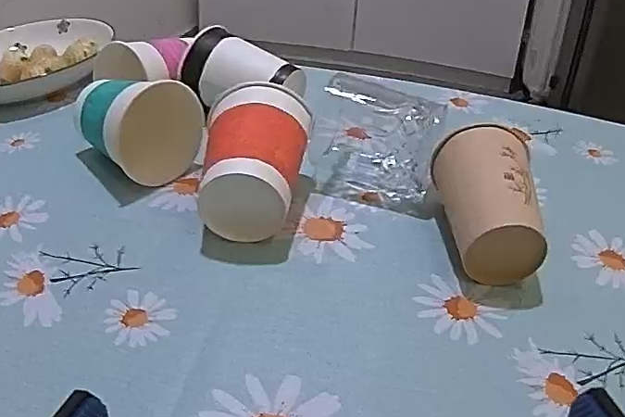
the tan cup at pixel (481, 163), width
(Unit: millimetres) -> I'd say 56 millimeters.
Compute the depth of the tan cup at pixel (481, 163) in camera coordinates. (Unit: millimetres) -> It's about 336 millimeters away.
